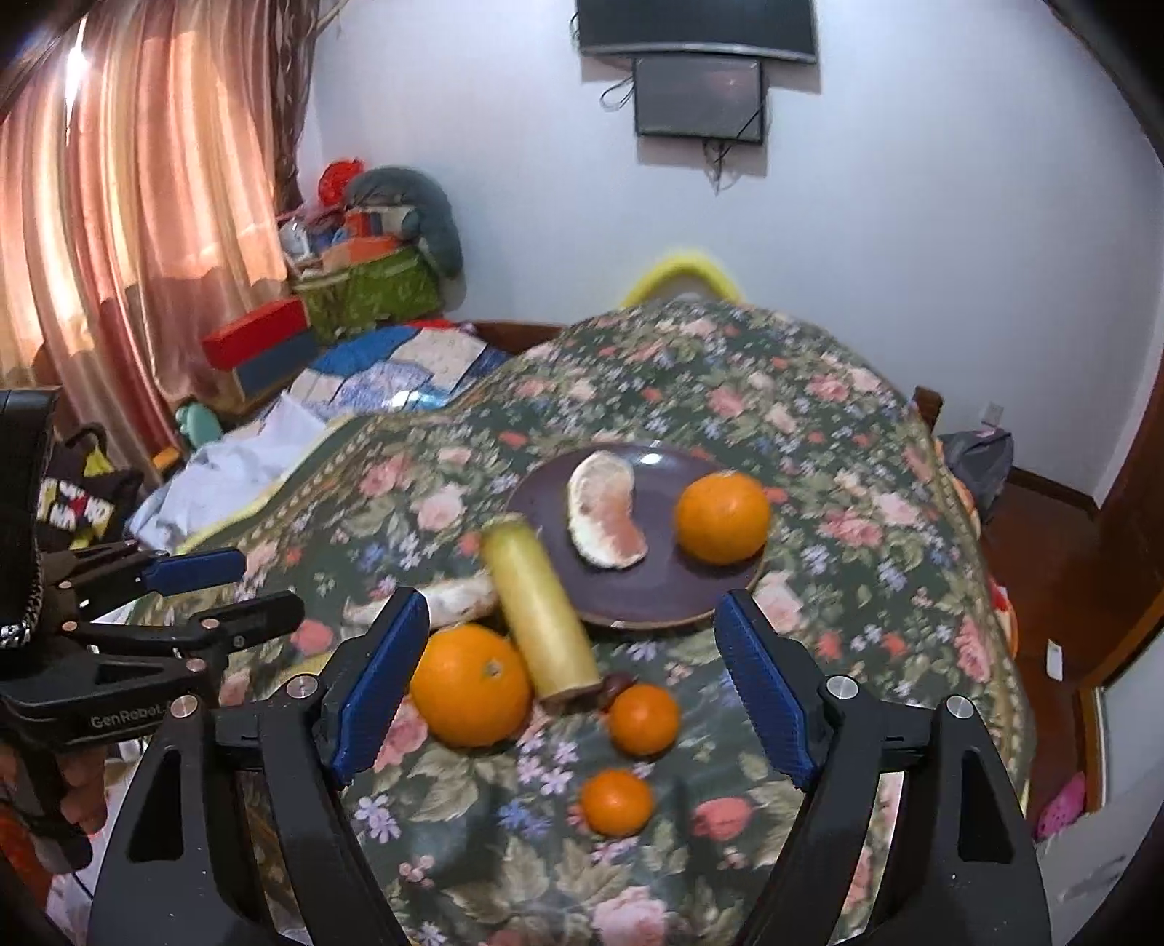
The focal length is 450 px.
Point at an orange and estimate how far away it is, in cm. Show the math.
Pixel: (722, 517)
Edges: (718, 471), (727, 566)
Size in pixels = √((727 − 718)² + (566 − 471)²) = 95 px
True size ≈ 6.3 cm
Depth = focal length × true size ÷ size in pixels = 450 × 6.3 ÷ 95 = 29.8 cm
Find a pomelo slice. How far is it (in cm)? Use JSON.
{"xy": [608, 521], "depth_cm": 31.5}
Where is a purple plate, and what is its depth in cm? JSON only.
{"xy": [655, 605], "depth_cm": 26.8}
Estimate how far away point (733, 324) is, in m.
0.599
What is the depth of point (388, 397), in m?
0.887
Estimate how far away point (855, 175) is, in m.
0.895
